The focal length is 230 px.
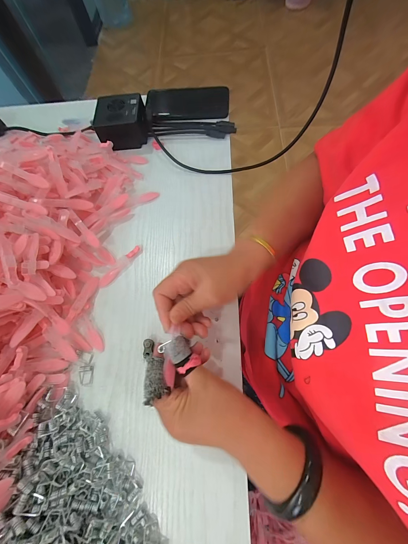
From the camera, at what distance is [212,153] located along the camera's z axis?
1.345ft

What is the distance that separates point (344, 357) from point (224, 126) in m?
0.40

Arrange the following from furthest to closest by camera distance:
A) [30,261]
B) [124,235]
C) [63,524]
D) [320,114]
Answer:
[320,114] > [124,235] > [30,261] > [63,524]

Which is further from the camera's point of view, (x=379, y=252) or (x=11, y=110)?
(x=11, y=110)

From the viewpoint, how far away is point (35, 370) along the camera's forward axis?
27.5 centimetres

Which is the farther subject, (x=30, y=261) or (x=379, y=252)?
(x=30, y=261)

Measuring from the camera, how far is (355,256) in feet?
0.67

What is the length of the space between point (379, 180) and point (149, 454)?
349 mm

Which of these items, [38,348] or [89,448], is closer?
[89,448]

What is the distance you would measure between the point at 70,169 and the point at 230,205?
25.4 centimetres

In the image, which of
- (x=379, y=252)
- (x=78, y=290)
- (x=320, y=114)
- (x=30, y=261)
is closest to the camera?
(x=379, y=252)

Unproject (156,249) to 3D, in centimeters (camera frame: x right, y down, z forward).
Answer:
(-7.0, -3.3, 33.8)

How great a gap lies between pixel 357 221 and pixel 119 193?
32.0 centimetres

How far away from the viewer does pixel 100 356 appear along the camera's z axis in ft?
0.96

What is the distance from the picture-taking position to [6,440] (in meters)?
0.24

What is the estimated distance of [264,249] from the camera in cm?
25.9

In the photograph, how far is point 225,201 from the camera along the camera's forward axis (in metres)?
0.36

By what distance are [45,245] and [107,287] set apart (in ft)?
0.31

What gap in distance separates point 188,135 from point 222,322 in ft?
1.10

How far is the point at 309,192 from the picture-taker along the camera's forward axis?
292 mm

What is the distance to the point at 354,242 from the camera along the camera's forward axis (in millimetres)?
205

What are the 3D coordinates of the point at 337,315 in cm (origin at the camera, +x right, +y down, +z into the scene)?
(12.2, 4.0, 21.0)

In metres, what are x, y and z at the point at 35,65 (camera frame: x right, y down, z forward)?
(-0.863, -1.057, 1.175)
